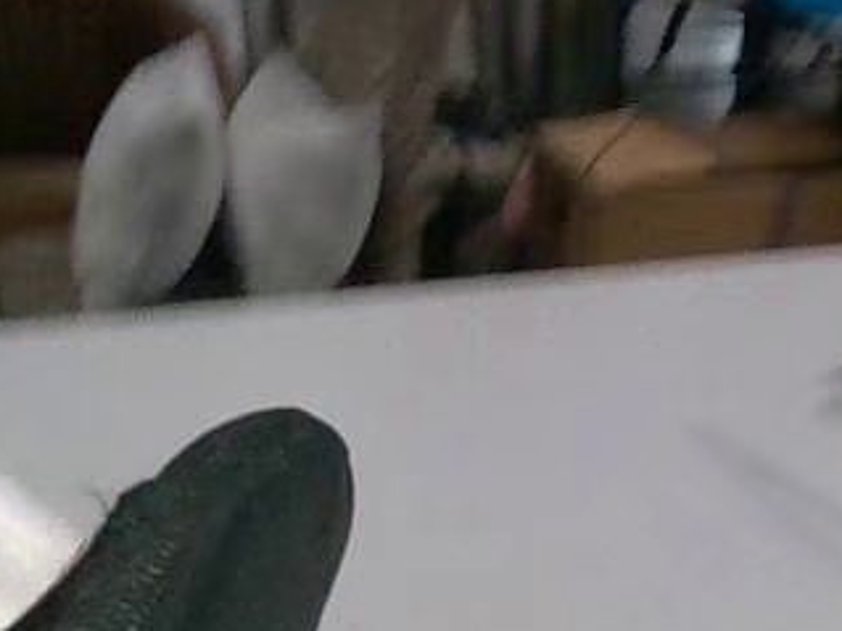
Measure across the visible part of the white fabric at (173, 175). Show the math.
True size: about 12.8 cm
Edges: (86, 162), (221, 183)
Size in the image = sqrt((221 - 86)^2 + (183 - 162)^2) = 137 px
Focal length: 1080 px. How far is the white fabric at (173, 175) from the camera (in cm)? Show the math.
Depth = focal length * true size / size in the image = 1080 * 12.8 / 137 = 100.9 cm
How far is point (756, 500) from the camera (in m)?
0.36
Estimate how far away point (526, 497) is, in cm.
35.1
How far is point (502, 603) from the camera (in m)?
0.30
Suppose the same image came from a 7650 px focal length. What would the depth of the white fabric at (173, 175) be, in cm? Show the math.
Depth = focal length * true size / size in the image = 7650 * 12.8 / 137 = 714.7 cm
